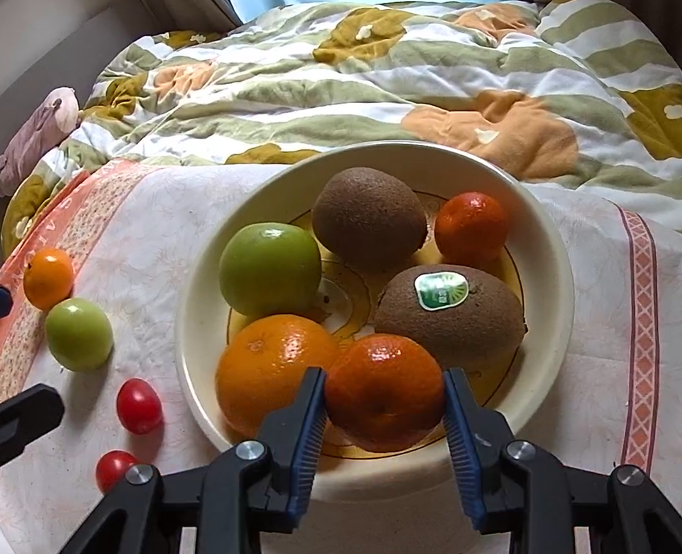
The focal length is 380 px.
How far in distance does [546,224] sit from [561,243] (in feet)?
0.041

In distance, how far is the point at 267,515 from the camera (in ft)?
0.213

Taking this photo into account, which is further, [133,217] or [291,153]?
[291,153]

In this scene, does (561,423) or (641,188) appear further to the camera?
(641,188)

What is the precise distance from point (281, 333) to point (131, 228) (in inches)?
10.21

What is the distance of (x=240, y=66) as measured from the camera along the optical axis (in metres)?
0.884

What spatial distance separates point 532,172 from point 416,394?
0.463 meters

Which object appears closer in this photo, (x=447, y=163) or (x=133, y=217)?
(x=447, y=163)

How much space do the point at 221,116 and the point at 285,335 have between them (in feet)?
2.601

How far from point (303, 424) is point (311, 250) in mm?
103

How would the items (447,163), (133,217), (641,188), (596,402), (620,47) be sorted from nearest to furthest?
(596,402), (447,163), (133,217), (641,188), (620,47)

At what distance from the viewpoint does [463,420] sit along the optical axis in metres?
0.088

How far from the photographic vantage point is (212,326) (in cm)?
20.2

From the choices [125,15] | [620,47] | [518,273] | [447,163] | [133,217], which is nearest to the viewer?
[518,273]

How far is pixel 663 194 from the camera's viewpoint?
34.6cm

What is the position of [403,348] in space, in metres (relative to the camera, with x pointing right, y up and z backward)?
(0.018, -0.021, -0.108)

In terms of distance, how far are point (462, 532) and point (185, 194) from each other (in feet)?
1.070

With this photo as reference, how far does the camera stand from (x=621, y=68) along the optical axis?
526mm

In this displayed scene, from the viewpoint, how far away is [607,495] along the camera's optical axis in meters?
0.056

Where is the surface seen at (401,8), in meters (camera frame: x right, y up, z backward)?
(0.156, 0.795, -0.895)

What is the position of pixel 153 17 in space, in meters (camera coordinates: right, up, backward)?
(-0.877, 1.149, -1.228)

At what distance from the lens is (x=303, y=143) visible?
0.618m

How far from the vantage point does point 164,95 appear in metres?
0.935
